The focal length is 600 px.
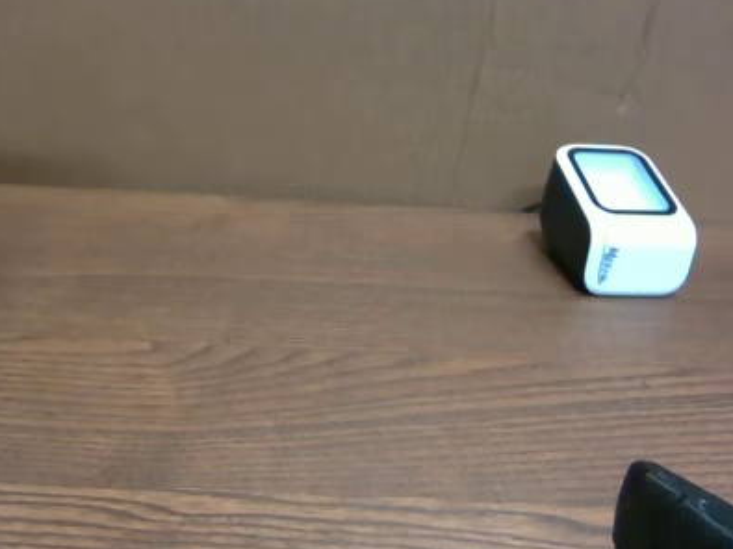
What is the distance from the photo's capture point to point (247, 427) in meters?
0.333

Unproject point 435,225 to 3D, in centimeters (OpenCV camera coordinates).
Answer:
(6.4, -4.8, 60.0)

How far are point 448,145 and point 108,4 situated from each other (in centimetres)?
34.2

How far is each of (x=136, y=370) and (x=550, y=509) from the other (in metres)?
0.247

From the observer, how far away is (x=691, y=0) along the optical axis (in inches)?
22.42

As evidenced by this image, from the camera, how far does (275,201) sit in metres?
0.608

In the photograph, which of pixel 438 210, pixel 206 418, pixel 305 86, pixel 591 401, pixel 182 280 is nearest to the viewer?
pixel 206 418

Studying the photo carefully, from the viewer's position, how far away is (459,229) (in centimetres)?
59.8

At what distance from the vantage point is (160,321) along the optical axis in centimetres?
40.7

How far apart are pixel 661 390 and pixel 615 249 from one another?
117mm

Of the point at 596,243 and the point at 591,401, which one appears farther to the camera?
the point at 596,243

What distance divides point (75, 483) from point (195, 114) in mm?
385

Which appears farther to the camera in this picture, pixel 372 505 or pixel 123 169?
pixel 123 169

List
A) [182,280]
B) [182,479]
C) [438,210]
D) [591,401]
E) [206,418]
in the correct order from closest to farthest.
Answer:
[182,479] < [206,418] < [591,401] < [182,280] < [438,210]

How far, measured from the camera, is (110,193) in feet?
1.911

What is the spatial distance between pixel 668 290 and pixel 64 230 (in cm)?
51.0

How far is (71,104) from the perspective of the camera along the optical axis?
54.8cm

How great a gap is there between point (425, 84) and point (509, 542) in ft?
1.369

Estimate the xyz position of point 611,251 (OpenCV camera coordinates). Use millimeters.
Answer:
(184, -17, 485)

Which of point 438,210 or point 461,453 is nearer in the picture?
point 461,453

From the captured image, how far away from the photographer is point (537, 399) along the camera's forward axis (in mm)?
390

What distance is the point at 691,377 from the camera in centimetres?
43.2

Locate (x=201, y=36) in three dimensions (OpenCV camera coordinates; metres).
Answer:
(-0.150, -0.216, 0.532)
